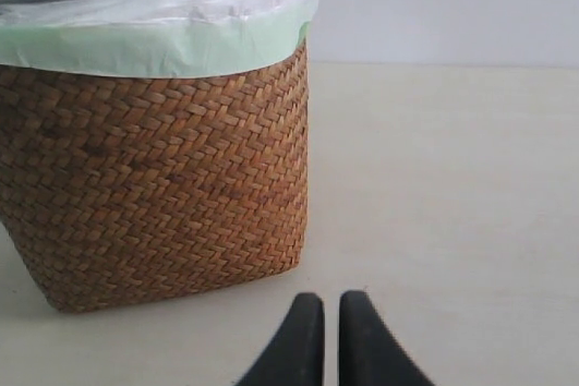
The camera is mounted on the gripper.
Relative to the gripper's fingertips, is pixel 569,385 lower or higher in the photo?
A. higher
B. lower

B.

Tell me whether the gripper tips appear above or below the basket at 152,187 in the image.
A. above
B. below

B.

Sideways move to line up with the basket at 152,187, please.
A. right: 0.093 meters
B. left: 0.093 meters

B.

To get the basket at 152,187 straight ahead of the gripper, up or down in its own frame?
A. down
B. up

A.

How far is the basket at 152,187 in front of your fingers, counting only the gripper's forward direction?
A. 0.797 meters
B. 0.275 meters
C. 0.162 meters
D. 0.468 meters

C.

